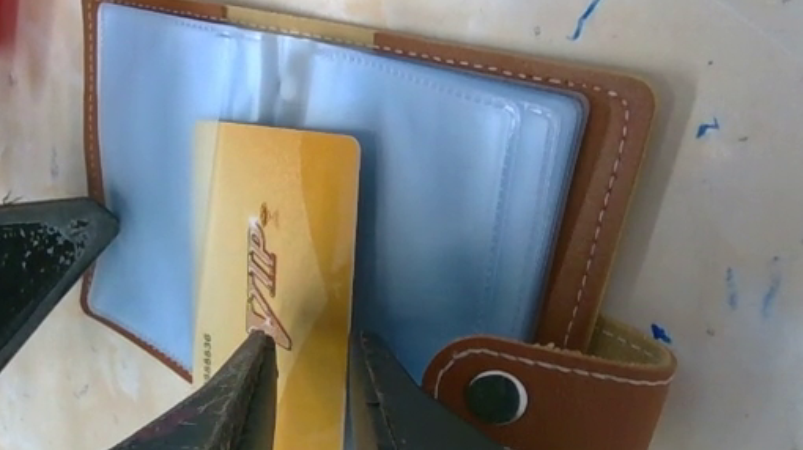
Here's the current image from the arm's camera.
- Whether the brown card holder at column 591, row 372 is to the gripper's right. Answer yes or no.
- yes
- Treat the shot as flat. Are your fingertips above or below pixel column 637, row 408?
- In the shot, the fingertips are above pixel column 637, row 408.
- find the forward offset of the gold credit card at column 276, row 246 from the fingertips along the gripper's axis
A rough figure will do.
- 2 centimeters along the approach axis.
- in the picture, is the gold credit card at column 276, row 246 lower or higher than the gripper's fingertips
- In the picture, the gold credit card at column 276, row 246 appears higher than the gripper's fingertips.
